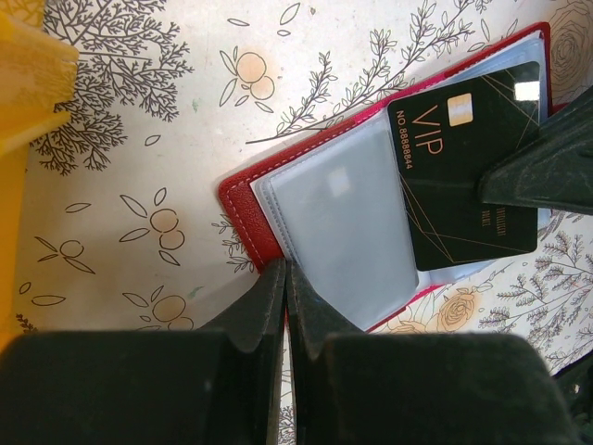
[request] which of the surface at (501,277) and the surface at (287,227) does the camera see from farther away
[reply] surface at (501,277)
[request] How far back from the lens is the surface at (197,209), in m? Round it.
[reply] 0.13
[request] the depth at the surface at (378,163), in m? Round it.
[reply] 0.15
